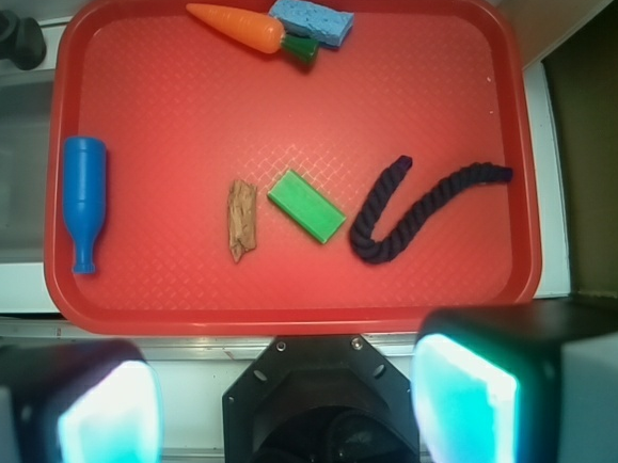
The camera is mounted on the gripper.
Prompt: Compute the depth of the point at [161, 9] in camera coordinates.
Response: ~29.5 cm

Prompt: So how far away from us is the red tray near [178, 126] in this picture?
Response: ~29.3 cm

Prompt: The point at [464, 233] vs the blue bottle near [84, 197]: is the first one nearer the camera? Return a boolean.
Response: false

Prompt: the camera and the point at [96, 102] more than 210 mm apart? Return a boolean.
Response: true

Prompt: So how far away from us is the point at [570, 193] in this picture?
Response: ~31.9 cm

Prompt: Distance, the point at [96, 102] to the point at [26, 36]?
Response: ~8.6 cm

